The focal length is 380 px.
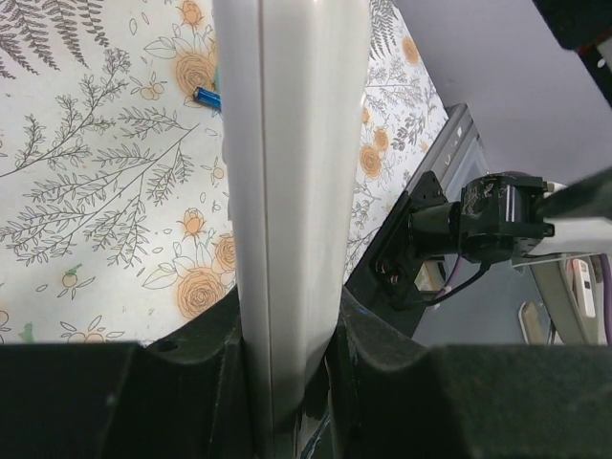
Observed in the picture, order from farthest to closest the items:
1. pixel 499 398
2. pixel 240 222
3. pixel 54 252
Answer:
pixel 54 252, pixel 240 222, pixel 499 398

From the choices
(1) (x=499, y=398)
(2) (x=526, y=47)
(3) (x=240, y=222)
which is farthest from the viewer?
(2) (x=526, y=47)

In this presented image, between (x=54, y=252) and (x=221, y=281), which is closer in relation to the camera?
(x=54, y=252)

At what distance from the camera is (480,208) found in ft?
1.249

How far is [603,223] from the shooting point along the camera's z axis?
1.117 ft

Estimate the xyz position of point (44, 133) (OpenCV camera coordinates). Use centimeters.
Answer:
(-15.4, -6.0, 22.5)

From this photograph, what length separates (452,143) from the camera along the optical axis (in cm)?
59.4

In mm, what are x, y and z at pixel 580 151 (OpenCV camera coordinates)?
(449, -130, 589)

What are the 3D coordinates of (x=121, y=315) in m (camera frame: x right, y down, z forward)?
(-0.115, 0.053, 0.243)

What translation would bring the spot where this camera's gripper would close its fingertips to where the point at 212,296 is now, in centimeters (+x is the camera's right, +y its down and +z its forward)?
(-6.4, 3.1, 13.8)

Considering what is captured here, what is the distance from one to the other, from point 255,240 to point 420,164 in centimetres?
49.9

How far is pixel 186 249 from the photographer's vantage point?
0.278 m

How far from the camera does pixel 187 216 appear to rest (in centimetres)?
28.1

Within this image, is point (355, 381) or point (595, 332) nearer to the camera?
point (355, 381)

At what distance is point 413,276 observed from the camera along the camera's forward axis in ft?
1.523

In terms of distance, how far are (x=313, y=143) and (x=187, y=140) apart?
0.256m

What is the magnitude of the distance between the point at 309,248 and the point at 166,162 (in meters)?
0.238

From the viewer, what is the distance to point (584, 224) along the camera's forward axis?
1.130 ft

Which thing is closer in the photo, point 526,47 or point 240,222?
point 240,222

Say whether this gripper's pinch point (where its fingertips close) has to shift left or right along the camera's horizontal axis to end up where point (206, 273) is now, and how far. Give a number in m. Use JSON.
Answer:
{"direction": "left", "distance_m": 0.069}

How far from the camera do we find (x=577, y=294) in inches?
31.87

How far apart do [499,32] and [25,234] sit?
0.618m

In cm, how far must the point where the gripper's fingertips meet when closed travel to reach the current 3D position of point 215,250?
15.7

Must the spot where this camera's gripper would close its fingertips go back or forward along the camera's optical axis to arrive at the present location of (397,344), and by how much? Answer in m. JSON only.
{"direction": "back", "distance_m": 0.073}

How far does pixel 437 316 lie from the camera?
504 millimetres

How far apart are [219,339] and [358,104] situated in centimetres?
5.4

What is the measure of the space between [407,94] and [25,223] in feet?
1.548
